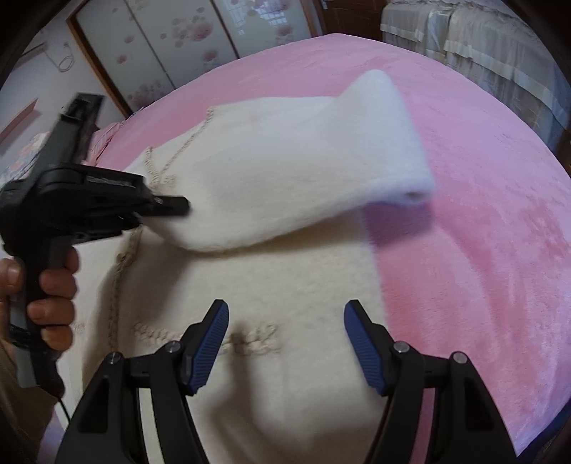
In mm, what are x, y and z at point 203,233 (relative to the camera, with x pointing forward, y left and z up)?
(179, 71, 10)

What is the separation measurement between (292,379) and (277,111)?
1.099ft

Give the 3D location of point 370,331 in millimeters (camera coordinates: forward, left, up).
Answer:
(86, -37, -38)

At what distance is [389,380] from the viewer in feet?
0.199

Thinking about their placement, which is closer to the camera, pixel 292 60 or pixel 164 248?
pixel 164 248

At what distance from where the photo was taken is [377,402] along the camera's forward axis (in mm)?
93

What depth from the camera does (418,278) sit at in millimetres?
129

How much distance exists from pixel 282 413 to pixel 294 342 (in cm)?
4.7

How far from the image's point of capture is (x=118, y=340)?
15.8 cm

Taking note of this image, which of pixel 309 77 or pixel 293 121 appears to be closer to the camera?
pixel 293 121

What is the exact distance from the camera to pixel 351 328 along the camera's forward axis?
0.343ft

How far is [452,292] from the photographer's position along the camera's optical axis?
0.116 metres

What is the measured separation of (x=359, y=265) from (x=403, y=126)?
0.116 metres

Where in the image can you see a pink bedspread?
[482, 214]

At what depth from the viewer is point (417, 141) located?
0.130m

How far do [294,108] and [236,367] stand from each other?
32.5 cm

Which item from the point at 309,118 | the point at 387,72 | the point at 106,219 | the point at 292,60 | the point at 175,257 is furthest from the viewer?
the point at 292,60

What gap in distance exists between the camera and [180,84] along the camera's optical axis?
1.542 metres
